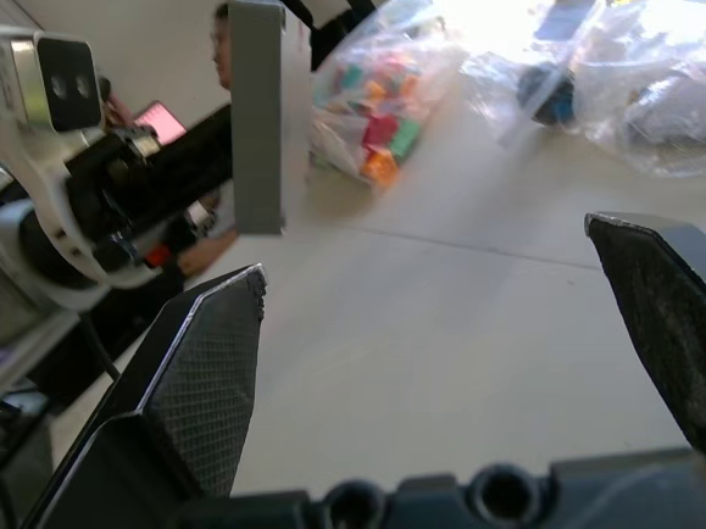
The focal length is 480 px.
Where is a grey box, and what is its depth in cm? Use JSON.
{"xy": [270, 115], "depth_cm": 15.1}
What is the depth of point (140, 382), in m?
0.064
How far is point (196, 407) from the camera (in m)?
0.069
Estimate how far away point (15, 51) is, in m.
0.168
